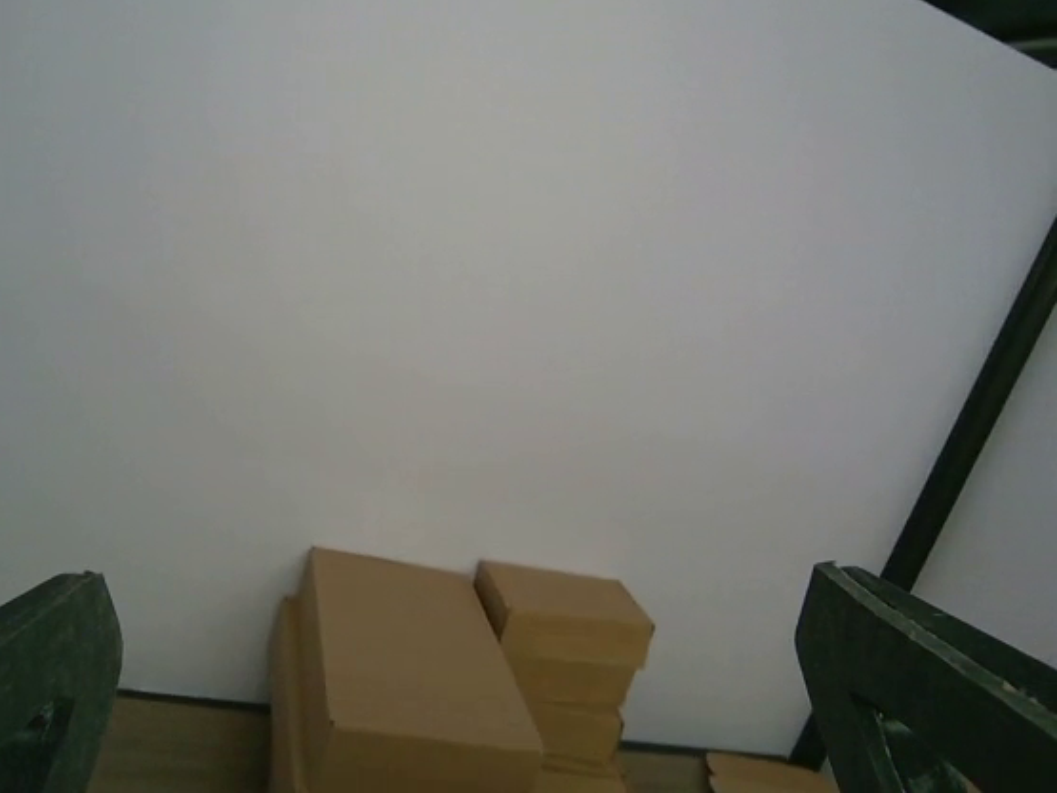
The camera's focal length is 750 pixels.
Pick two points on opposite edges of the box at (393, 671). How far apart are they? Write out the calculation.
True size ≈ 18.8 cm
Endpoints: (303, 671), (509, 671)
Size in pixels = 509 − 303 = 206 px
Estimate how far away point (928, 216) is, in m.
0.874
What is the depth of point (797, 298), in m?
0.860
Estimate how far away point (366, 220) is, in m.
0.719
